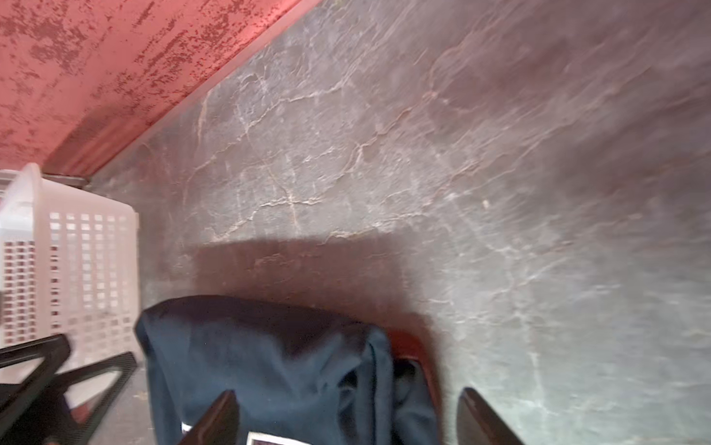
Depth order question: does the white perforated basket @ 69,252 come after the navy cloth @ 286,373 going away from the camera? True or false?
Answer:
true
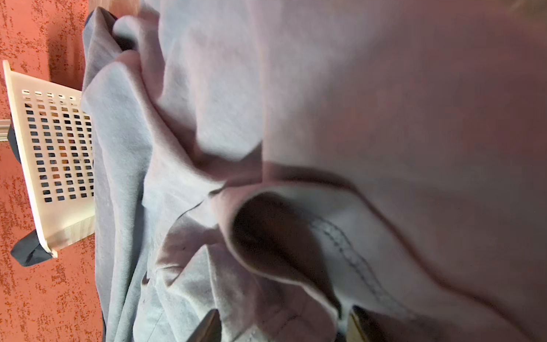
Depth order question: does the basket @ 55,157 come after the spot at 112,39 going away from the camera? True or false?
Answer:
true
